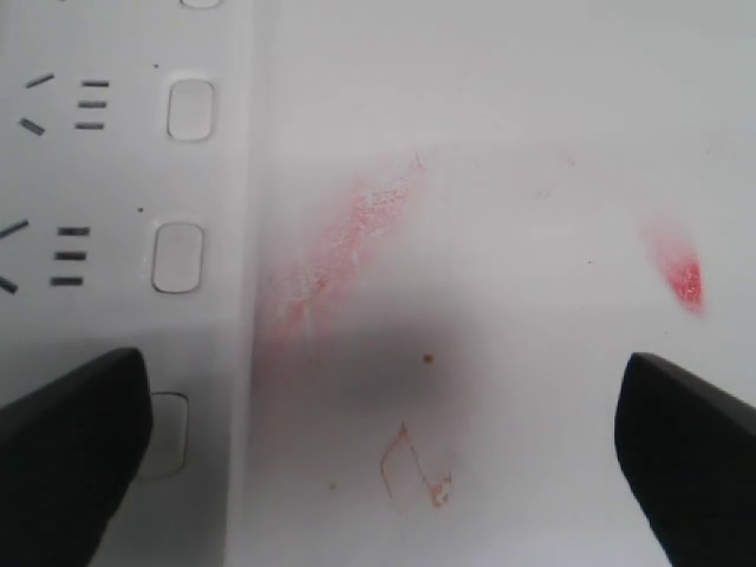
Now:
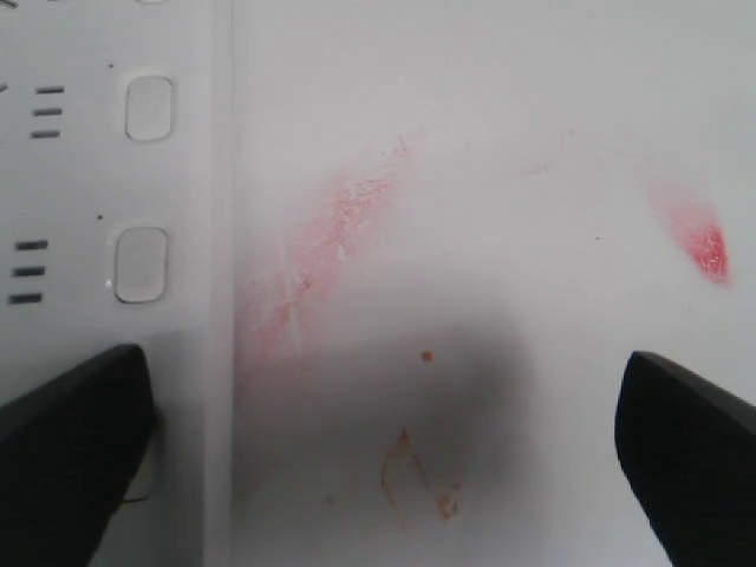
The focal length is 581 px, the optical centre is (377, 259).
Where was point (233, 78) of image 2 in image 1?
[262, 83]
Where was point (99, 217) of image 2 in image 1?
[140, 210]
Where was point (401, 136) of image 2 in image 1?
[416, 152]
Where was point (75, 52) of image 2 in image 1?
[121, 49]
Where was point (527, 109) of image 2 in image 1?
[534, 136]
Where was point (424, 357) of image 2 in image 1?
[426, 359]
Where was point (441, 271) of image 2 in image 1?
[446, 281]
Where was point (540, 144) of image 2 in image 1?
[543, 170]
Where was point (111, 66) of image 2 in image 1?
[156, 67]
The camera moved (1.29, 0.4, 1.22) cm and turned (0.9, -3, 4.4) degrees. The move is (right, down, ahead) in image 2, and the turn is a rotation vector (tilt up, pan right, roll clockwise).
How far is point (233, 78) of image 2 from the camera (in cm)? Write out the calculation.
Match in image 1: (262, 83)
Lens distortion: small
With the camera's turn undone = (262, 83) rotated by (-0.9, 3, -4.4) degrees = (281, 103)
Shift in x = 281 - 233 = 48 px
Pixels from centre = 281 - 377 = -96 px
Depth = (focal length * move right - pixels from centre * move ahead) / shift = (581 * 1.29 - (-96) * 1.22) / 48 = (749.49 - (-117.12)) / 48 = 866.61 / 48 = 18.1 cm
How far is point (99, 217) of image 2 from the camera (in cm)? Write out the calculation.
Match in image 1: (140, 210)
Lens distortion: small
With the camera's turn undone = (140, 210) rotated by (-0.9, 3, -4.4) degrees = (172, 237)
Shift in x = 172 - 99 = 73 px
Pixels from centre = 172 - 377 = -205 px
Depth = (focal length * move right - pixels from centre * move ahead) / shift = (581 * 1.29 - (-205) * 1.22) / 73 = (749.49 - (-250.1)) / 73 = 999.59 / 73 = 13.7 cm
